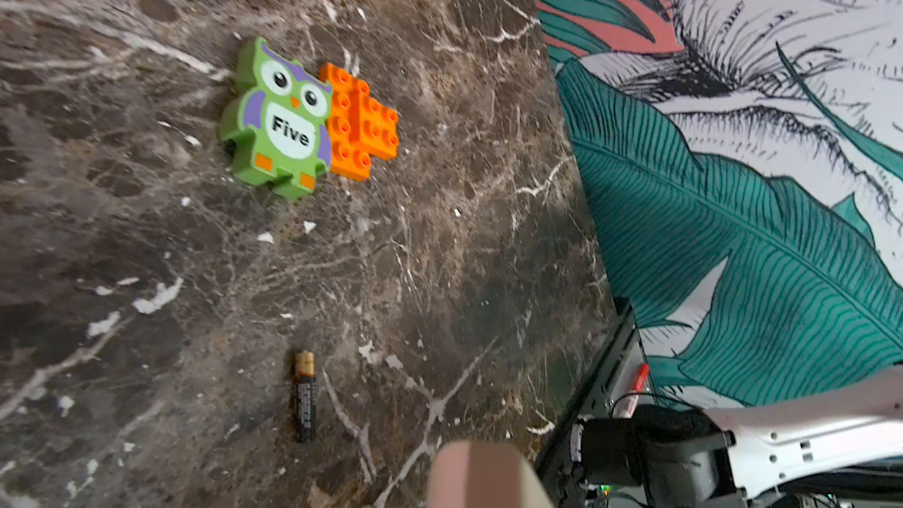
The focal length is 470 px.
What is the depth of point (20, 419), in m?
0.16
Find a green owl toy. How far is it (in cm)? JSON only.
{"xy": [275, 118], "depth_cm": 24.8}
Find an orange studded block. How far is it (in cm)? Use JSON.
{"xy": [364, 124], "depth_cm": 30.1}
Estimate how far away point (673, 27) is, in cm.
63.5
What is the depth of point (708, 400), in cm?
75.2
